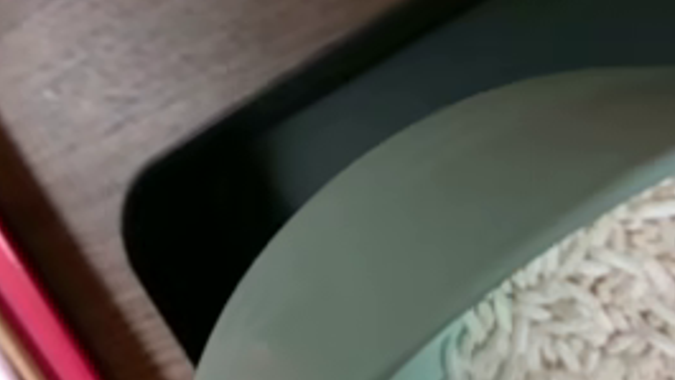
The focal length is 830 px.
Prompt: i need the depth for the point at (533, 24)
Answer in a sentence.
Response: Its depth is about 21.2cm.

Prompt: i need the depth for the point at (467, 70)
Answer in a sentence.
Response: Its depth is about 22.1cm.

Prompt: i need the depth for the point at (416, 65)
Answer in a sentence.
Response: Its depth is about 22.5cm.

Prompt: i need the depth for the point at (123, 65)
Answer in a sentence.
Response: Its depth is about 25.4cm.

